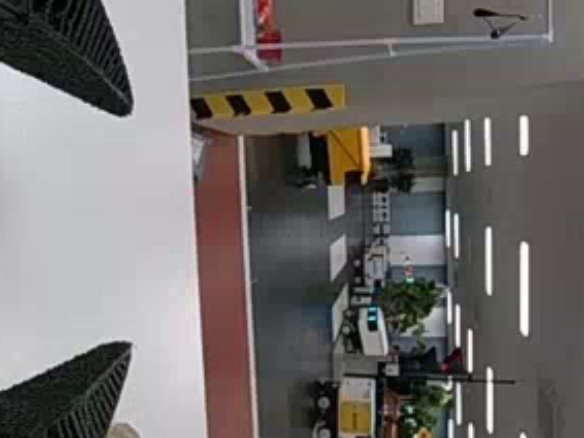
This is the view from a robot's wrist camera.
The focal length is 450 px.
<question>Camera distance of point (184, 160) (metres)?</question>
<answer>0.46 m</answer>
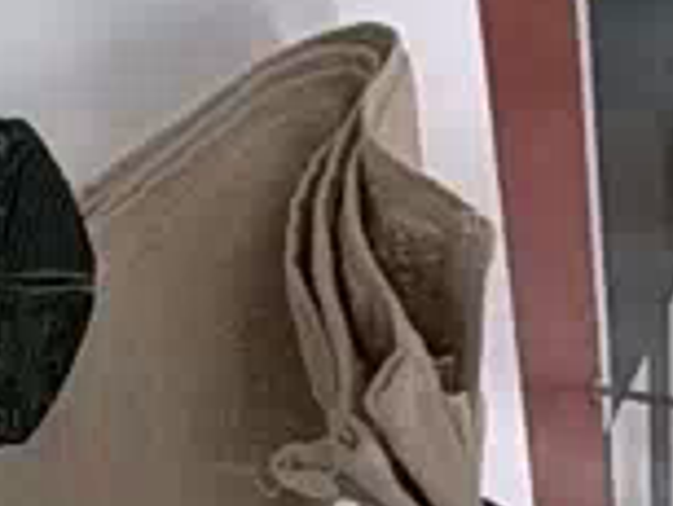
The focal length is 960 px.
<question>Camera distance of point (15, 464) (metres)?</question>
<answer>0.27 m</answer>
